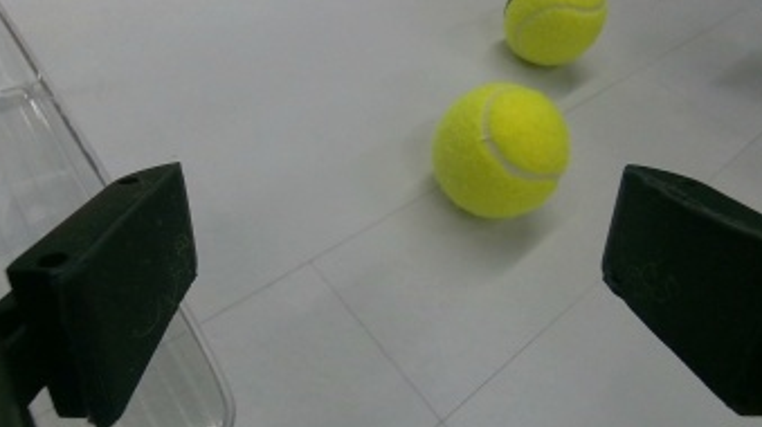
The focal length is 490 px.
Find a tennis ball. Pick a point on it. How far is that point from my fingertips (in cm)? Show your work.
Where the fingertips would meet: at (389, 210), depth ≈ 10.8 cm
Tennis ball: at (502, 144), depth ≈ 21.5 cm
Ahead = object depth − fingertip depth = 21.5 − 10.8 = 10.7 cm
Right of the fingertips ≈ 5.4 cm
Down from the fingertips ≈ -3.4 cm
Total distance = √(ahead² + right² + down²) = √(10.7² + 5.4² + (-3.4)²) = 12.5 cm
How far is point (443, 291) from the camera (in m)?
0.231
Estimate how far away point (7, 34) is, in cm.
29.6
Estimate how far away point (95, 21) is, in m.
0.318
